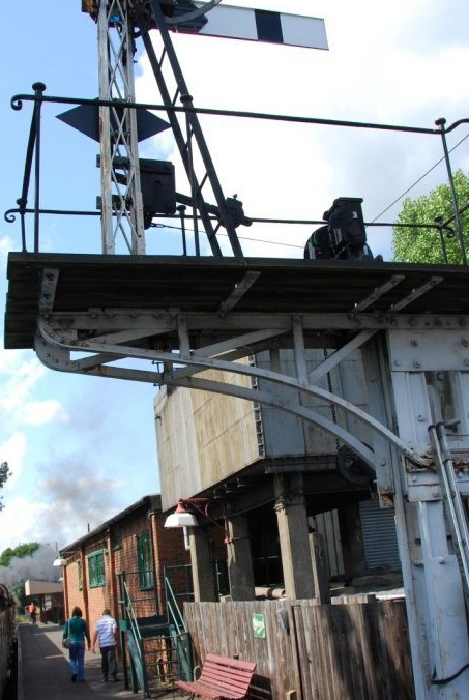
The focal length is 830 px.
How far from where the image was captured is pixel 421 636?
500 cm

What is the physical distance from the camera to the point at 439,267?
496cm

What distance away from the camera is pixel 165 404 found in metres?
19.4

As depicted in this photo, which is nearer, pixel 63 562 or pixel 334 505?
pixel 334 505

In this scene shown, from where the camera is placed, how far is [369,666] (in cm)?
621

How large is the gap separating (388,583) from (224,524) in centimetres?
451

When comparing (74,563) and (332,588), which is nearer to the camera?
(332,588)

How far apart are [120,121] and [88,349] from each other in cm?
235

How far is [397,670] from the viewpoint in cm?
582

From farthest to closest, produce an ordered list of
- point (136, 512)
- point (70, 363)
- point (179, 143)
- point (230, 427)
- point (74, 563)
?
point (74, 563) > point (136, 512) > point (230, 427) > point (179, 143) > point (70, 363)

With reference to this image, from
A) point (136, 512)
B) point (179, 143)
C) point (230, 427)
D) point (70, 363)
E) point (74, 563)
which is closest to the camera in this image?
point (70, 363)

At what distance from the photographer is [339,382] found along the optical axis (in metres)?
13.7

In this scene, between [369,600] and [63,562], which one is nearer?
[369,600]

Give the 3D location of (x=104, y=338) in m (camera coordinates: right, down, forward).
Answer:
(-0.78, -0.07, 4.95)

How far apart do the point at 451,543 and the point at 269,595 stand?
11723 mm

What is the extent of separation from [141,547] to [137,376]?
1564cm

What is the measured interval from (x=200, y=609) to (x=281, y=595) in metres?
1.97

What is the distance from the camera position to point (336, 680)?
22.2 feet

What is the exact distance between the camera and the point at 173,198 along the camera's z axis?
6.51 meters

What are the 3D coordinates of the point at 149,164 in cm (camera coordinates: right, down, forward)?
(-67, -146, 655)

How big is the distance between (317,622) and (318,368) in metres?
3.14

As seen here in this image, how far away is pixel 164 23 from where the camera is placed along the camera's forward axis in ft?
20.6

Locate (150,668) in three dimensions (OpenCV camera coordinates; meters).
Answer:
(-1.65, 6.27, 16.10)
